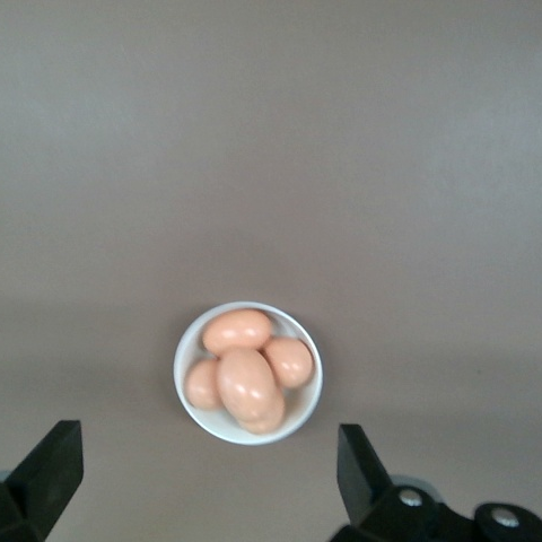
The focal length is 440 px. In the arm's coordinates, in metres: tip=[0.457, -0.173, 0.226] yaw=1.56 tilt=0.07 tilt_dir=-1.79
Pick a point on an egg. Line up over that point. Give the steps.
Egg: at (245, 328)
Going straight down, the gripper lands at: (243, 321)
Gap right in the picture ~ 0.001 m
Gap up in the picture ~ -0.005 m
Picture right, in the arm's axes = (cos(yaw), sin(yaw)) = (cos(1.56), sin(1.56)) = (0.011, 1.000)
Picture up, in the arm's axes = (-sin(yaw), cos(yaw)) = (-1.000, 0.011)
Move = gap right * picture right + gap up * picture up = 0.001 * (0.011, 1.000) + (-0.005) * (-1.000, 0.011) = (0.005, 0.001) m
Goal = tip + move = (0.457, -0.173) + (0.005, 0.001) = (0.462, -0.172) m
Length of the move = sqrt(0.005**2 + 0.001**2) = 0.005 m
Lined up already (within 0.02 m)? 0.005 < 0.02, so yes
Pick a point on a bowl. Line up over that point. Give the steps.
Bowl: at (218, 422)
Going straight down, the gripper lands at: (243, 321)
Gap right in the picture ~ -0.022 m
Gap up in the picture ~ -0.084 m
Picture right, in the arm's axes = (cos(yaw), sin(yaw)) = (cos(1.56), sin(1.56)) = (0.011, 1.000)
Picture up, in the arm's axes = (-sin(yaw), cos(yaw)) = (-1.000, 0.011)
Move = gap right * picture right + gap up * picture up = -0.022 * (0.011, 1.000) + (-0.084) * (-1.000, 0.011) = (0.084, -0.023) m
Goal = tip + move = (0.457, -0.173) + (0.084, -0.023) = (0.541, -0.196) m
Length of the move = sqrt(0.084**2 + (-0.023)**2) = 0.087 m
Lined up already (within 0.02 m)? 0.087 >= 0.02, so no
